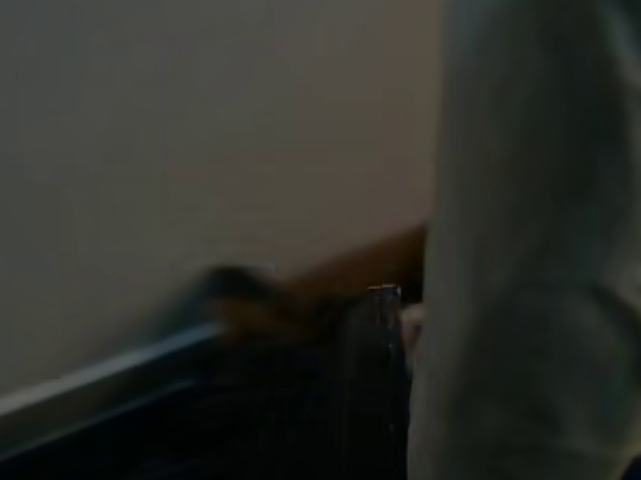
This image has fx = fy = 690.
Operator: In terms of distance from the camera, does the surface at (245, 47) exceed the surface at (376, 343)? Answer yes or no.
Robot: Yes.
Operator: In terms of distance from the camera, does the pale handle at (566, 262) exceed the surface at (31, 59)? Answer yes or no.
Robot: No.
Operator: In terms of distance from the camera, does the surface at (453, 42) exceed the surface at (358, 360)? Answer yes or no.
Robot: No.
